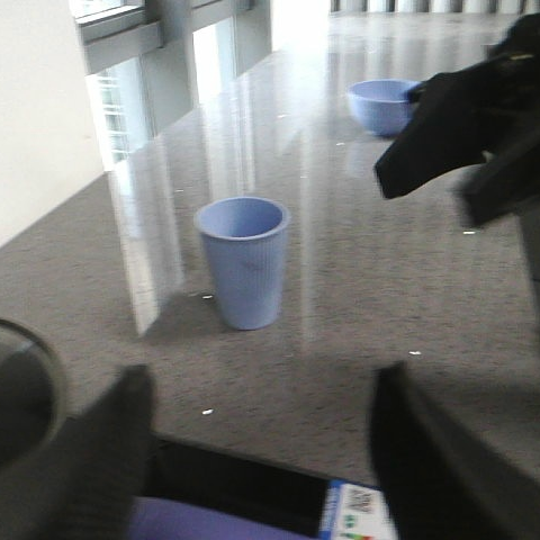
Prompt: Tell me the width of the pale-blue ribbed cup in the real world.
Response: Around 7.1 cm across.

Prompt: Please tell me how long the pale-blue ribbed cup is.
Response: It's 12.7 cm long.

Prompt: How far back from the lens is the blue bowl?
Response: 91.6 cm from the camera.

